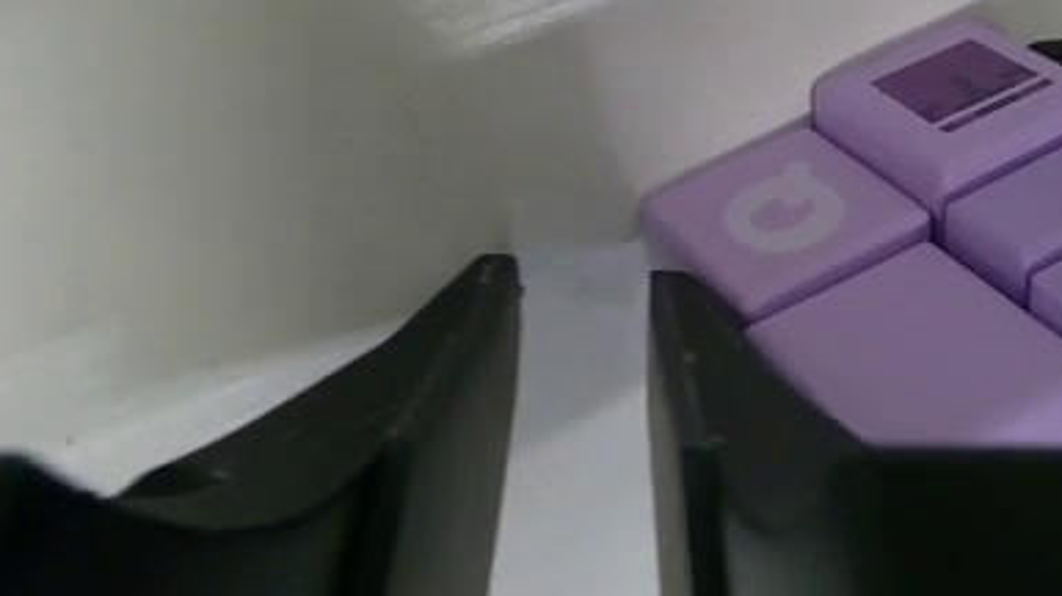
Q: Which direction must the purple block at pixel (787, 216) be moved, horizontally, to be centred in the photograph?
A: left
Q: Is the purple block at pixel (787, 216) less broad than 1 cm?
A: no
